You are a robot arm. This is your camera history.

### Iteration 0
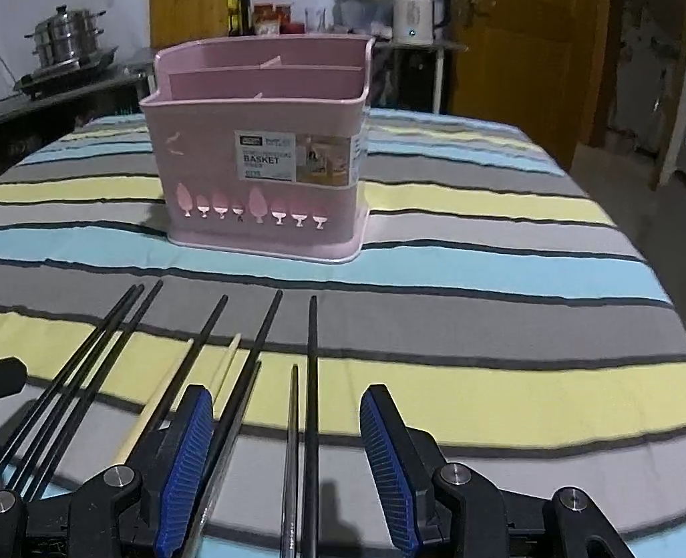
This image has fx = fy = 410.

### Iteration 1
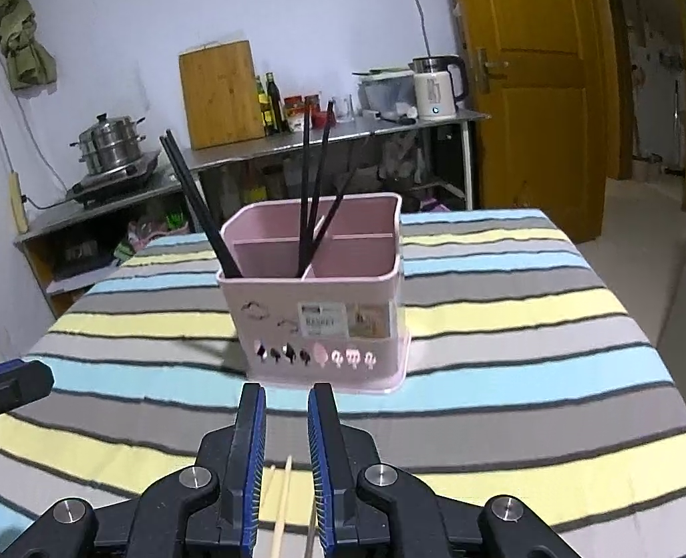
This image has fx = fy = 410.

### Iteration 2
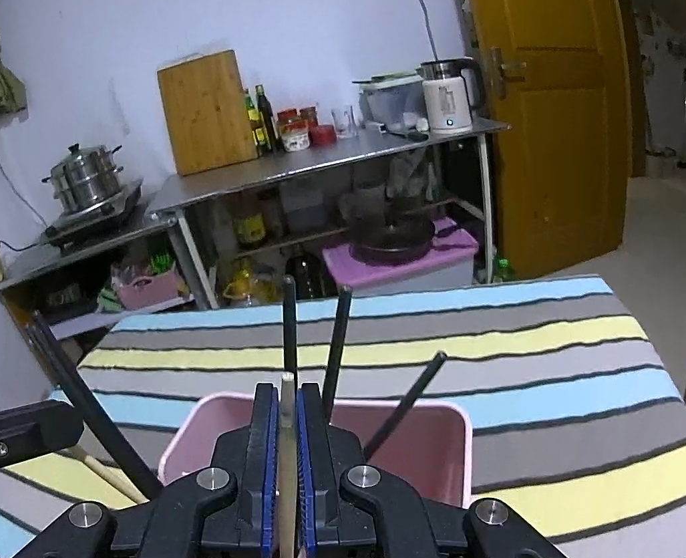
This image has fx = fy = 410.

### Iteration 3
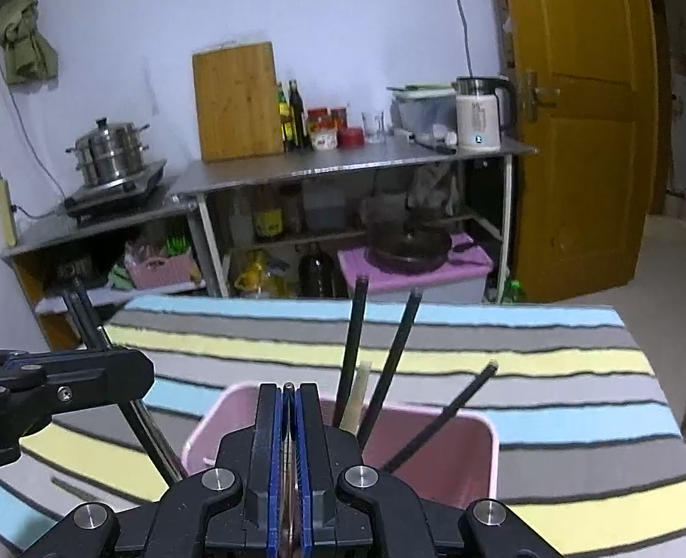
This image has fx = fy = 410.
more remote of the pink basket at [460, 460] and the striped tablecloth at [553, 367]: The striped tablecloth.
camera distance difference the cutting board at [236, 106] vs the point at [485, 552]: 135 centimeters.
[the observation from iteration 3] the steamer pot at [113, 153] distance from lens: 115 centimeters.
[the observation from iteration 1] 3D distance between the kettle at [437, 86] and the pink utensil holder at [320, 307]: 129 centimeters.
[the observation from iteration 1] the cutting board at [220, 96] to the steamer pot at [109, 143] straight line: 51 centimeters.
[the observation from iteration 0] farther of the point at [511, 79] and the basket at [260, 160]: The point at [511, 79].
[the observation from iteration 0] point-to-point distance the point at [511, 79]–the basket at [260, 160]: 169 centimeters.
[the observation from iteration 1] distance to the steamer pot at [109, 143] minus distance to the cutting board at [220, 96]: -27 centimeters.
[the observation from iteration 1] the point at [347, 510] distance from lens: 7 centimeters.
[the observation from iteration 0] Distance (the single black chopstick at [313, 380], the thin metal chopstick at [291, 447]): 4 centimeters.
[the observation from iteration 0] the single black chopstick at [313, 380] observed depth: 20 centimeters.
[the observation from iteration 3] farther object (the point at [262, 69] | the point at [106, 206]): The point at [262, 69].
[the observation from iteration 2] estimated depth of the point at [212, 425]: 22 centimeters.
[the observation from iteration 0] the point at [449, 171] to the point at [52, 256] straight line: 37 centimeters.
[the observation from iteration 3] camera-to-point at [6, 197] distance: 100 centimeters.
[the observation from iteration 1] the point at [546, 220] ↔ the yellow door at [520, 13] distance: 132 centimeters.
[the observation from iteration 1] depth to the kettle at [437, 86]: 133 centimeters.
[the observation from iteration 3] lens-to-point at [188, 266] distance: 122 centimeters.
